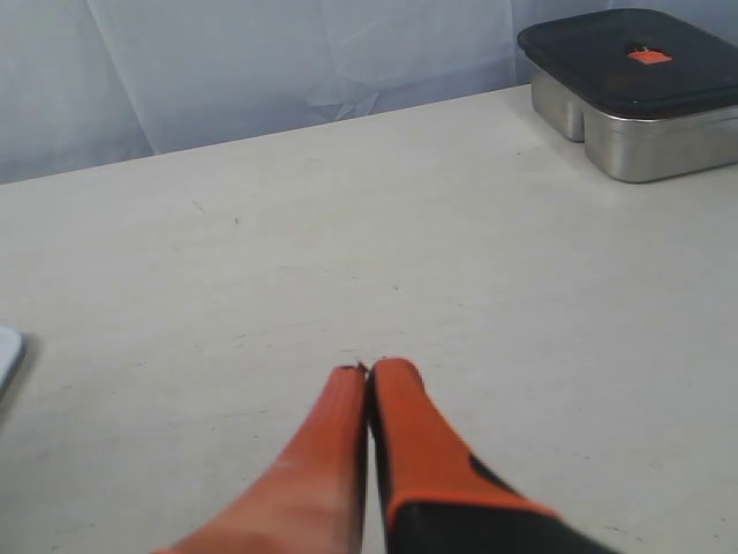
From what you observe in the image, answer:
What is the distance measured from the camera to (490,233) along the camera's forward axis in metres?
0.447

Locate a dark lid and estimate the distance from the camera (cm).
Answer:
(640, 94), 44.2 cm

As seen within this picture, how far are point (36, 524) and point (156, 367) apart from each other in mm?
109

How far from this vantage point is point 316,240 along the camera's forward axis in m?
0.471

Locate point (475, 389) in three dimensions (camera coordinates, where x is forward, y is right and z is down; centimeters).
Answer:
(32.6, 6.2, 7.8)

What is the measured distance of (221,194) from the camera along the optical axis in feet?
1.823

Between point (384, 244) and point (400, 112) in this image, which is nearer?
point (384, 244)

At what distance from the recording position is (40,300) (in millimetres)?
448

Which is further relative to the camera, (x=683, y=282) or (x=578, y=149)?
(x=578, y=149)

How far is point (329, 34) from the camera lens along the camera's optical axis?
0.646m

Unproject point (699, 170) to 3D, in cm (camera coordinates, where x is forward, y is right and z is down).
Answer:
(47.6, 27.5, -7.0)

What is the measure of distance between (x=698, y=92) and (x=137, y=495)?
46.5 cm

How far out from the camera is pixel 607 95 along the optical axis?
44.9cm

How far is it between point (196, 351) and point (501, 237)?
23.9 cm

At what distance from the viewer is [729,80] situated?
0.443 m

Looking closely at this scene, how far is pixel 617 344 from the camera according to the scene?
34.2cm

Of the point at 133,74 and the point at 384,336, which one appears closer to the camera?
the point at 384,336

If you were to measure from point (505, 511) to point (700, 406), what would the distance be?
28.8 centimetres
